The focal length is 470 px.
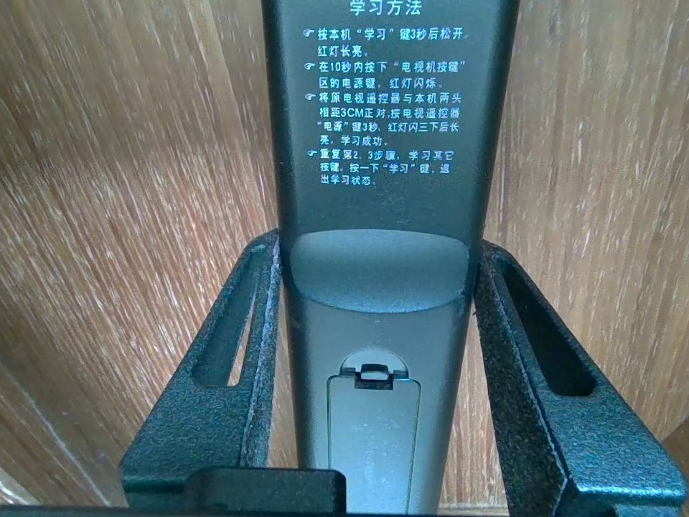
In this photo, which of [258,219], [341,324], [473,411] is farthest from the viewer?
[473,411]

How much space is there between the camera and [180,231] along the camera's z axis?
0.139 metres

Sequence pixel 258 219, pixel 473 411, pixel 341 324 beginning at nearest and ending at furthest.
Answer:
pixel 341 324 → pixel 258 219 → pixel 473 411

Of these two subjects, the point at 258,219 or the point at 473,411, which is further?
the point at 473,411

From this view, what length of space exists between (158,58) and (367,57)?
6.0cm

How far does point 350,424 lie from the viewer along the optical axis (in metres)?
0.117

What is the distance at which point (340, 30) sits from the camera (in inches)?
3.23

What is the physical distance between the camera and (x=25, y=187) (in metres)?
0.132

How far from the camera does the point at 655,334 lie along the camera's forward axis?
0.150 meters

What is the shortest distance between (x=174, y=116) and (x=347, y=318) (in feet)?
0.228

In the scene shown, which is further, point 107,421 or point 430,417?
point 107,421

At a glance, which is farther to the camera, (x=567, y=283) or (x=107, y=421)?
(x=107, y=421)

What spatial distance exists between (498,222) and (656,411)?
10.2 cm

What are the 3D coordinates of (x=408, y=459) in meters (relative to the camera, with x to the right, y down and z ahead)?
(0.017, 0.053, 0.122)

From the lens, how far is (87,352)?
165 mm

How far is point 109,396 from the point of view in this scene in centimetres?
17.6

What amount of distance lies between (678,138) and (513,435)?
9.0 centimetres

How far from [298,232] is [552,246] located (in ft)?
0.260

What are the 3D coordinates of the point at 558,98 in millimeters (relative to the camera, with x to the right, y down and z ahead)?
(52, -39, 114)

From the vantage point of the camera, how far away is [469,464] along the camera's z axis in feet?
0.622

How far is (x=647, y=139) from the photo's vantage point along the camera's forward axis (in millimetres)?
118

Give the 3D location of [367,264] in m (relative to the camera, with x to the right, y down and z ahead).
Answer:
(0.005, 0.001, 0.100)

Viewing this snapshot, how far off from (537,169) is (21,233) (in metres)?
0.151
